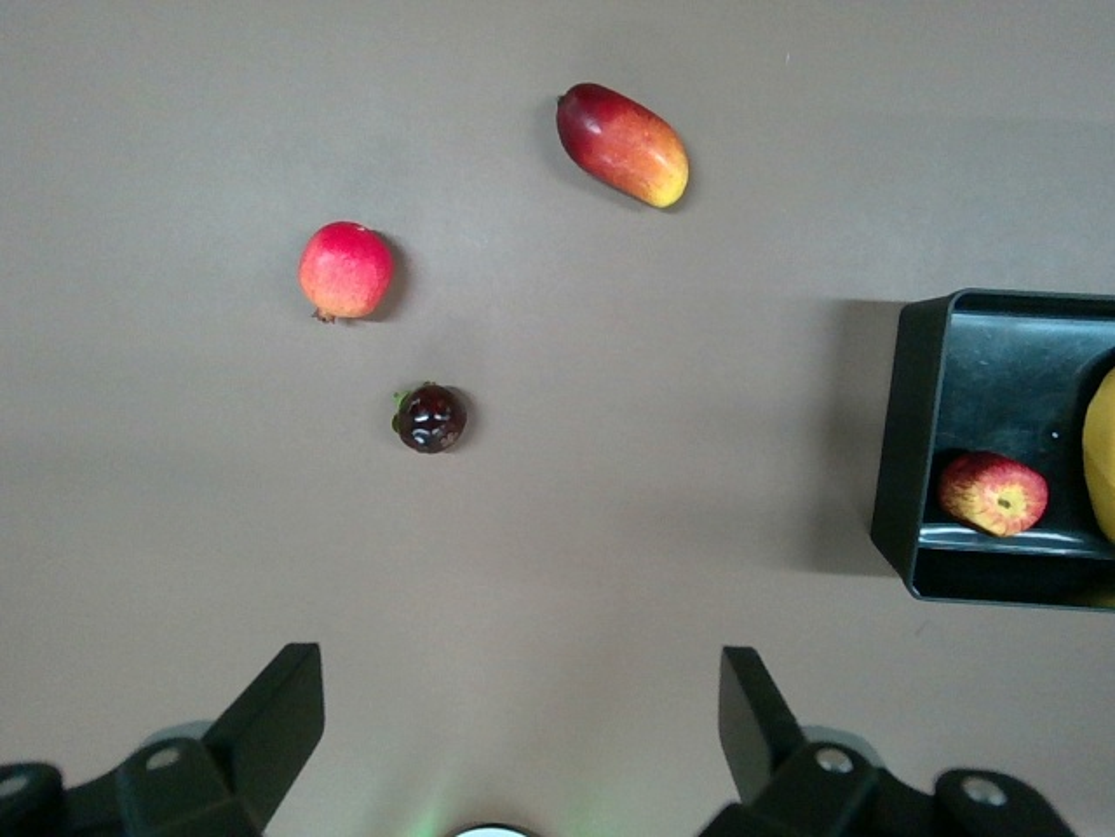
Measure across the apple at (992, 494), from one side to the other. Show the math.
Actual size ≈ 6.3 cm
Edges: (978, 527), (1008, 457)
Size in pixels = √((1008 − 978)² + (527 − 457)²) = 76 px
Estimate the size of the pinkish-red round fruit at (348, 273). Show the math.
Actual size ≈ 7.6 cm
Edges: (326, 227), (367, 314)
Size in pixels = √((367 − 326)² + (314 − 227)²) = 96 px
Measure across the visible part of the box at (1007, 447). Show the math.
Actual size ≈ 18.3 cm
Edges: (884, 441), (1081, 451)
Size in pixels = √((1081 − 884)² + (451 − 441)²) = 197 px
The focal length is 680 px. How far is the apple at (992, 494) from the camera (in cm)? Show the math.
Depth = focal length × actual size ÷ size in pixels = 680 × 6.3 ÷ 76 = 56.4 cm
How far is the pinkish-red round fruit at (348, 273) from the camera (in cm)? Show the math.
Depth = focal length × actual size ÷ size in pixels = 680 × 7.6 ÷ 96 = 53.8 cm
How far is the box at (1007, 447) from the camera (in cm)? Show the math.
Depth = focal length × actual size ÷ size in pixels = 680 × 18.3 ÷ 197 = 63.2 cm
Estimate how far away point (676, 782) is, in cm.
67.9
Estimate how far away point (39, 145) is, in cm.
60.5
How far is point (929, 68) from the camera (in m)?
0.56
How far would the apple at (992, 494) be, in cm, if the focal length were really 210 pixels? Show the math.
Depth = focal length × actual size ÷ size in pixels = 210 × 6.3 ÷ 76 = 17.4 cm
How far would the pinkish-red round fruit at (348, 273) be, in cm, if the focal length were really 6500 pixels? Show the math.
Depth = focal length × actual size ÷ size in pixels = 6500 × 7.6 ÷ 96 = 514.6 cm
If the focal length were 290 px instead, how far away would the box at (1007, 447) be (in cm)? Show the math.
Depth = focal length × actual size ÷ size in pixels = 290 × 18.3 ÷ 197 = 26.9 cm
